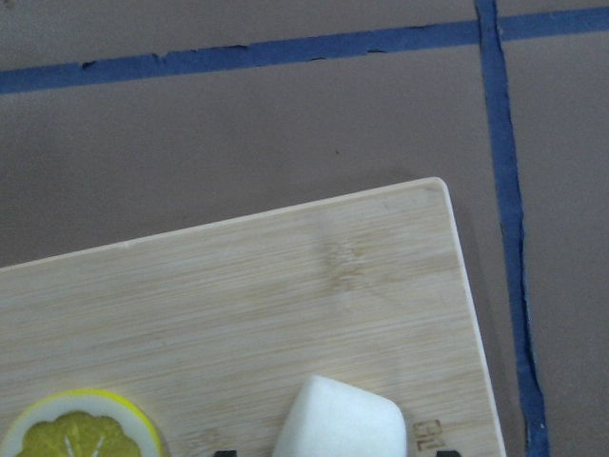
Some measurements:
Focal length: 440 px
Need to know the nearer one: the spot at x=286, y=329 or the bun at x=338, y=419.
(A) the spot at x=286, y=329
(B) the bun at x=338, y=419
(B) the bun at x=338, y=419
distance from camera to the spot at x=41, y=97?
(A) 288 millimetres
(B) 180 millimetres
(B) 180 millimetres
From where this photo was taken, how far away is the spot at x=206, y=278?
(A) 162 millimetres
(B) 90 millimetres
(A) 162 millimetres
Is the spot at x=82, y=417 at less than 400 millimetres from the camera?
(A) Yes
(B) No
(A) Yes
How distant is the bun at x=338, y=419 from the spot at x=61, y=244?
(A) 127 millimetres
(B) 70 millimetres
(A) 127 millimetres
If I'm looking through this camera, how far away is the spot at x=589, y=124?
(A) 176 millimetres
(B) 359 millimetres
(A) 176 millimetres
